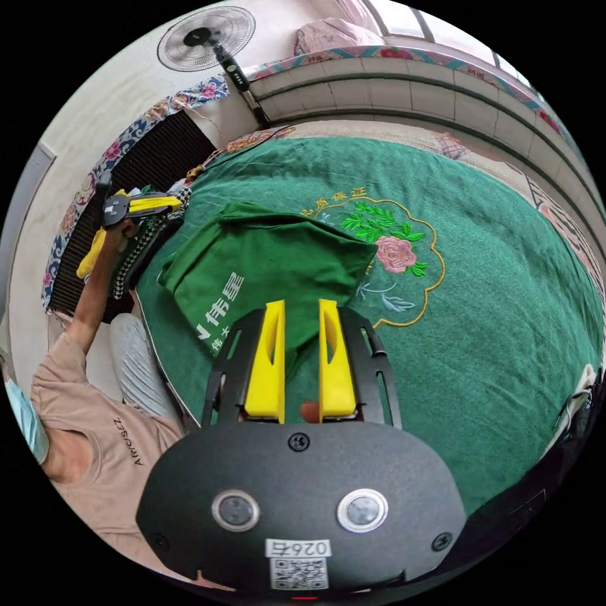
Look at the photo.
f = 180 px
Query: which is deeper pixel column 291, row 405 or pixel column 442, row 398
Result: pixel column 291, row 405
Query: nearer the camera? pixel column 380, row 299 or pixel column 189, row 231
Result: pixel column 380, row 299
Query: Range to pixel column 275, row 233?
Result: 14.1 inches
